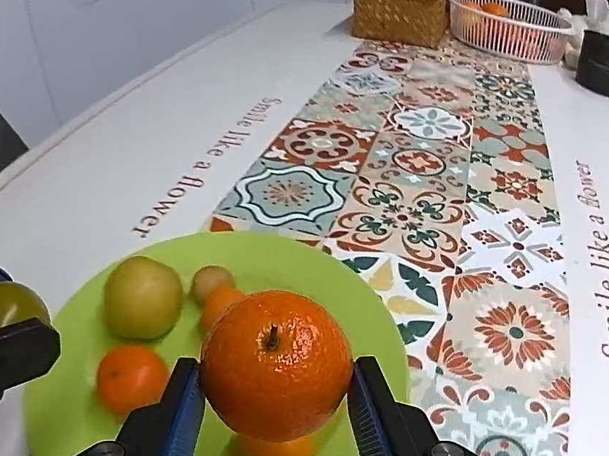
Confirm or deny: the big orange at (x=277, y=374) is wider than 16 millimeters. Yes.
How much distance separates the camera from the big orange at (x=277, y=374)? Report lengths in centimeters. 10.2 centimeters.
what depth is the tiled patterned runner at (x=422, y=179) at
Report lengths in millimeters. 383 millimeters.
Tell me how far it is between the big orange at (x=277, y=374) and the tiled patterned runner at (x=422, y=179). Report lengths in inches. 12.8 inches.
